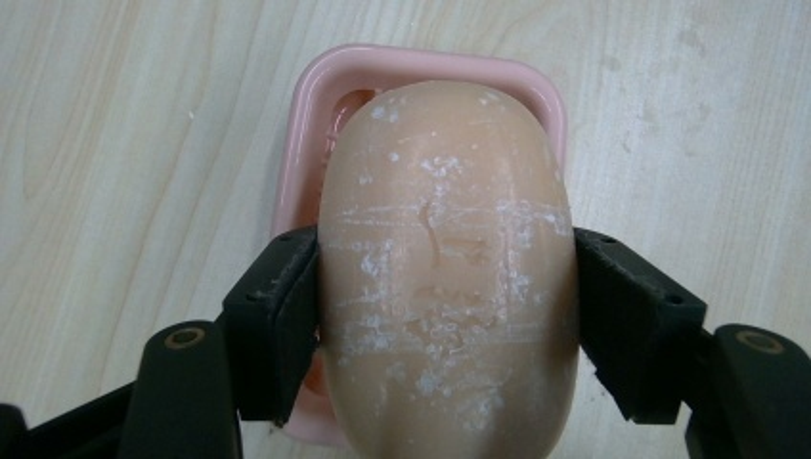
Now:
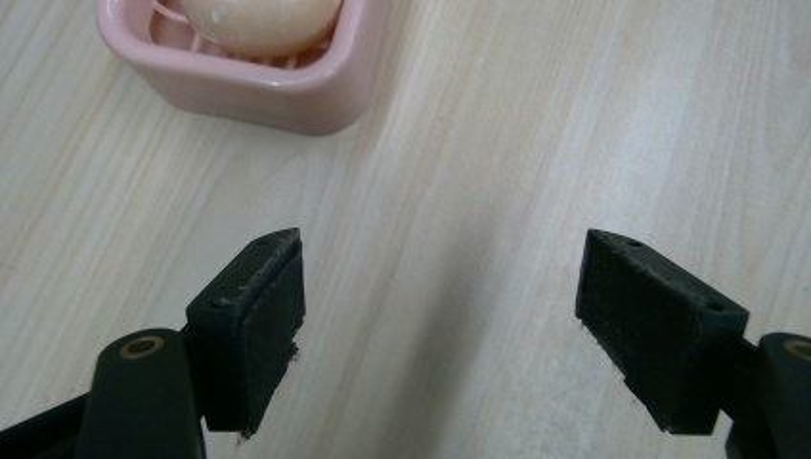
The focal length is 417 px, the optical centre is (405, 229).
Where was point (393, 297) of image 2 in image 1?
out of view
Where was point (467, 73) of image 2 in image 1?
hidden
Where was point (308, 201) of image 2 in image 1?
out of view
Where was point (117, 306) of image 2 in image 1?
out of view
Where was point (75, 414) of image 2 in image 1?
on the gripper
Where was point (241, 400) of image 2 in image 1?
on the gripper
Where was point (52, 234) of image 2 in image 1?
out of view
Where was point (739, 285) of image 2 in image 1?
out of view
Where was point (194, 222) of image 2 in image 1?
out of view
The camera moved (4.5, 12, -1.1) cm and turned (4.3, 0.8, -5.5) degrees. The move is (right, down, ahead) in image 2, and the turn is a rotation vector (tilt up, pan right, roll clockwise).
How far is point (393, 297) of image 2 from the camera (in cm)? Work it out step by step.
In image 1: out of view, so can't triangulate
Estimated depth ≈ 14.9 cm
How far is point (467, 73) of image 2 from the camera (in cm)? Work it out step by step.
In image 1: hidden, so can't triangulate
Estimated depth ≈ 16.0 cm
